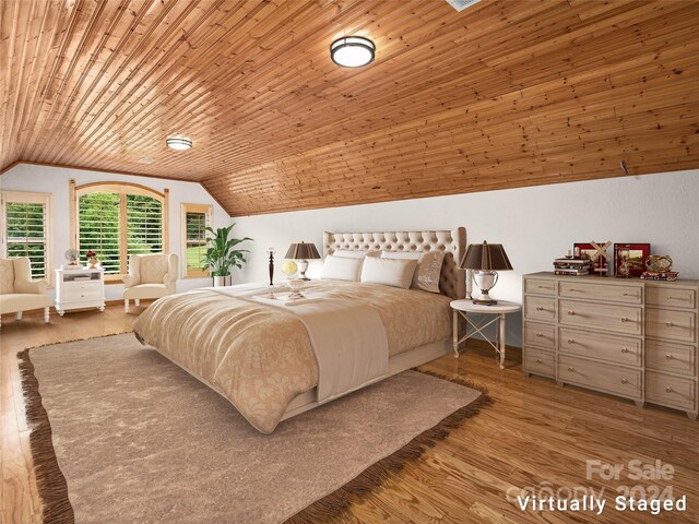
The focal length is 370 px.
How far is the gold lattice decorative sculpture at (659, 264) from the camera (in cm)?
276.6
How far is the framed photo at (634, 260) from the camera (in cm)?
312.5
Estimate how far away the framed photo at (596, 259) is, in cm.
324.4
